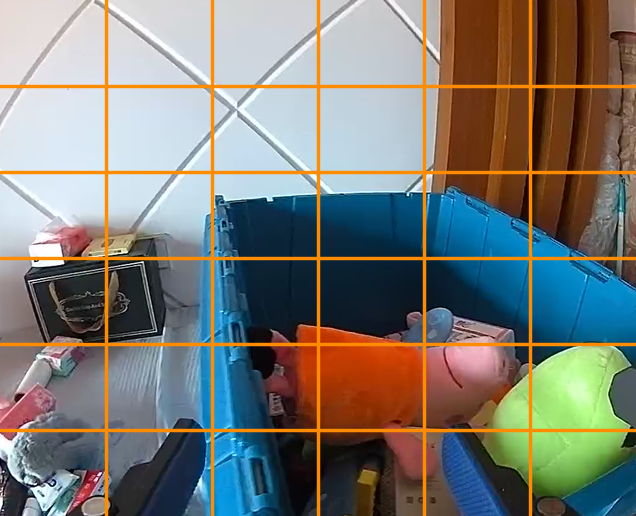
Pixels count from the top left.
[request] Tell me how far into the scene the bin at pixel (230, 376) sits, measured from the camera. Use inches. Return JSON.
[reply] {"estimate_in": 7.6}
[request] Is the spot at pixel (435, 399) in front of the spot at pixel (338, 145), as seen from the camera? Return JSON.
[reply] {"estimate": true}
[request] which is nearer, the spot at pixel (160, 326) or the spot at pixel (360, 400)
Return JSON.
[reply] {"estimate": "spot at pixel (360, 400)"}
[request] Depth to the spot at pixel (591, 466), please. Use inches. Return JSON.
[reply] {"estimate_in": 6.4}
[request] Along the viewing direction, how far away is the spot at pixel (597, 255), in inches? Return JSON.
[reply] {"estimate_in": 37.4}
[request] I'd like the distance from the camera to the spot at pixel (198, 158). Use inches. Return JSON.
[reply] {"estimate_in": 31.1}
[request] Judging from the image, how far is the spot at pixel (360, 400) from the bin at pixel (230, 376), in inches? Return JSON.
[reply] {"estimate_in": 4.4}
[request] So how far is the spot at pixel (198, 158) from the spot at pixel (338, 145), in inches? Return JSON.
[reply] {"estimate_in": 11.7}
